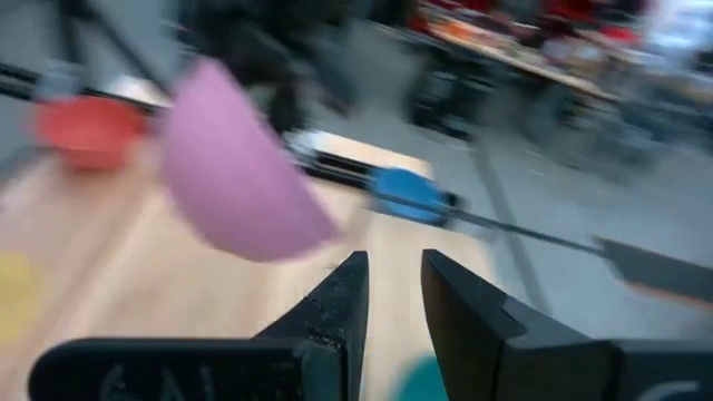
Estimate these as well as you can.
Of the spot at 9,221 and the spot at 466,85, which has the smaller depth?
The spot at 9,221.
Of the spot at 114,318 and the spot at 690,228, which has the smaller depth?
The spot at 114,318.
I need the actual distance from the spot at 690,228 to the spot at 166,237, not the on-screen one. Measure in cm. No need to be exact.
427 centimetres.
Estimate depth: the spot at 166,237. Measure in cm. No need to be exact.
56 centimetres.
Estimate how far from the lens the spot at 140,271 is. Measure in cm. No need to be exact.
51 centimetres.
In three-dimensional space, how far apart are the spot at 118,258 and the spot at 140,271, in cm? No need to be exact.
4 centimetres.
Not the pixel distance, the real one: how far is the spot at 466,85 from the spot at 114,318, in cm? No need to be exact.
292 centimetres.
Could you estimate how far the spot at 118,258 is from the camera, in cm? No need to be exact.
51 centimetres.
